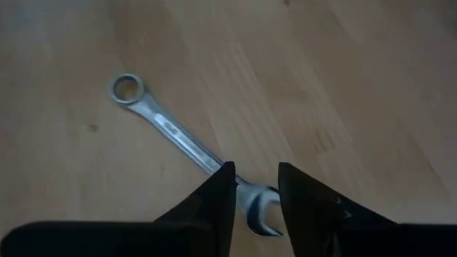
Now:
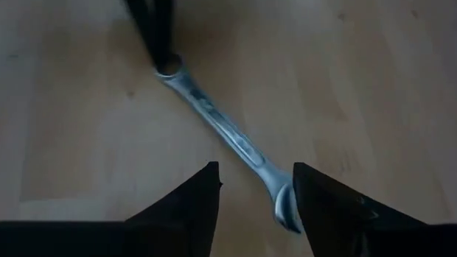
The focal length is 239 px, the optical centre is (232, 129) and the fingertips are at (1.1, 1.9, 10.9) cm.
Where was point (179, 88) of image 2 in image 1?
[143, 112]
